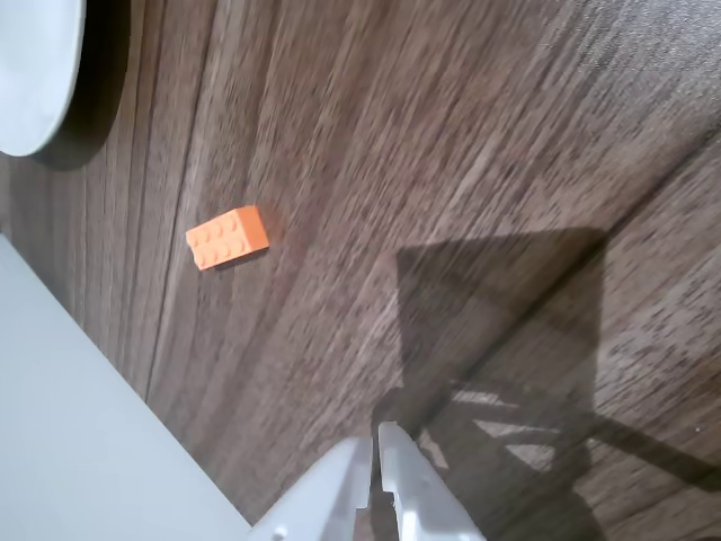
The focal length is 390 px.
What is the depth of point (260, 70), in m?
0.13
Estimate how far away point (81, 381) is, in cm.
27.6
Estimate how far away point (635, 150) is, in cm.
8.3
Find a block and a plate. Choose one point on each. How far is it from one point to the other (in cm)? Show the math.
Block: at (229, 238), depth ≈ 15.1 cm
Plate: at (34, 68), depth ≈ 21.2 cm
Offset in the image plane ≈ 16.0 cm
Depth offset = 21.2 − 15.1 = 6.1 cm
Straight-line distance = √(offset in the image plane² + depth offset²) = √(16.0² + 6.1²) = 17.1 cm
